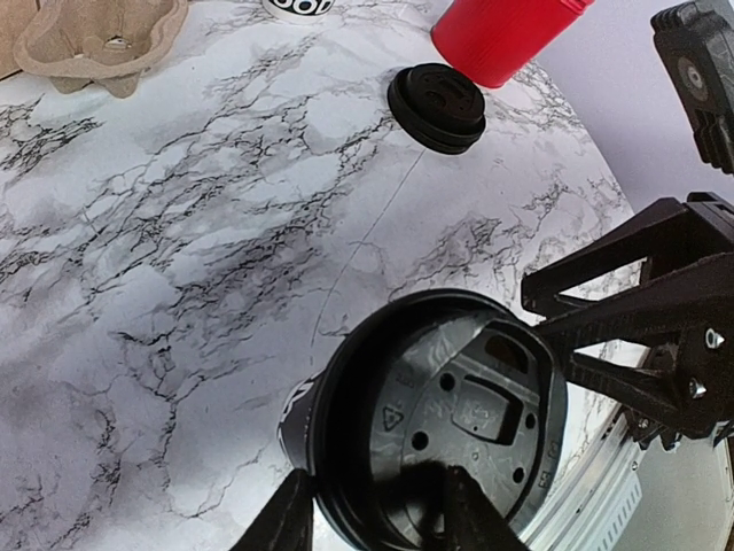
[request] Tell me the distance between the camera and pixel (361, 25). Report lengths in m. Roughly is fine.
[reply] 0.32
[request] How far away from the viewer does pixel (112, 241) sit, in m? Roughly is fine.
[reply] 0.18
[request] I'm wondering how far pixel (176, 222) is from pixel (112, 241). Report lengths in m. Roughly is fine.
[reply] 0.04
[request] Which is the closer of the two, pixel (358, 528) or pixel (176, 222)?
[reply] pixel (358, 528)
[request] What is the distance between the camera and pixel (423, 408), in m? Roughly is fine.
[reply] 0.09
[request] please estimate depth for pixel (476, 317)
Report lengths in m. Roughly is fine.
[reply] 0.11
